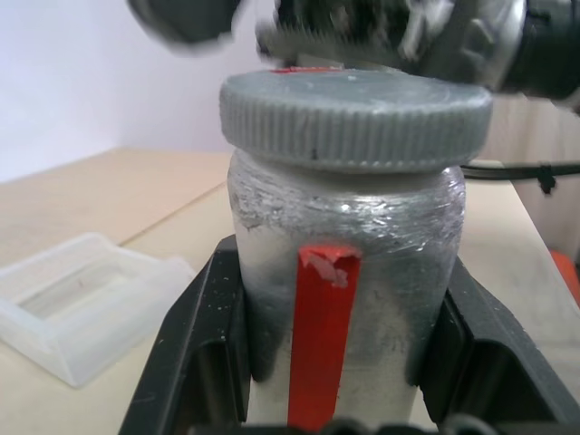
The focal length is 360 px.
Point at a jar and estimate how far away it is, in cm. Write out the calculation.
Location: (340, 300)
Endpoints: (238, 249), (458, 249)
Apparent size = 458 − 238 = 220 px
True size ≈ 3.9 cm
Depth = focal length × true size ÷ apparent size = 360 × 3.9 ÷ 220 = 6.4 cm
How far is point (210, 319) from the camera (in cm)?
6.2
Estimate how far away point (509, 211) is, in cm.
40.3
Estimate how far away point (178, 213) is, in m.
0.443
